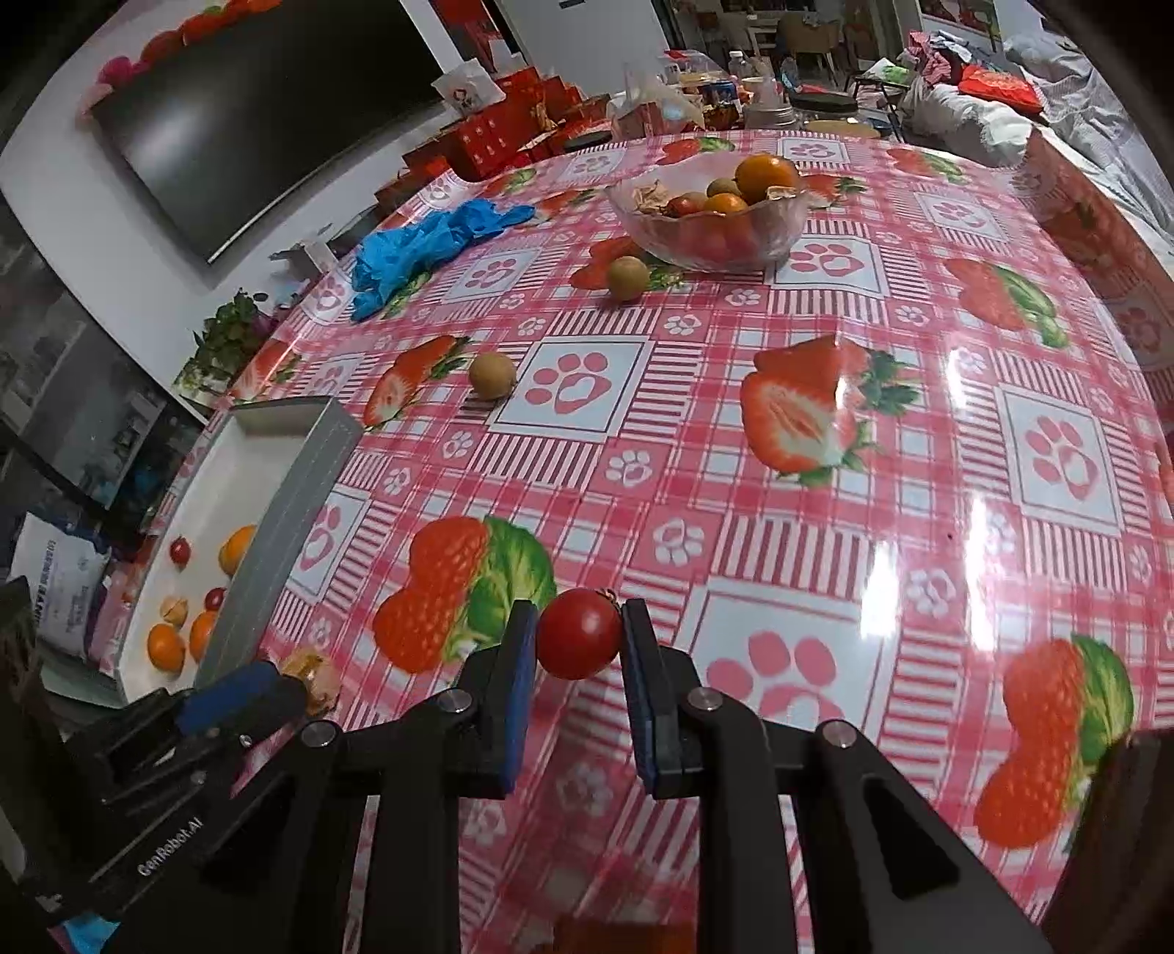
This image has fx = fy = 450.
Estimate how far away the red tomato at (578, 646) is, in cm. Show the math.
Actual span ≈ 2.4 cm
Edge pixels: (578, 588), (578, 679)
Span in the image = 679 − 588 = 91 px
Distance from the camera = focal length × actual span ÷ span in the image = 450 × 2.4 ÷ 91 = 11.9 cm
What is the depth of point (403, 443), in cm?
25.1
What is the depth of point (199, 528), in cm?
31.4
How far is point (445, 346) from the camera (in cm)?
29.4
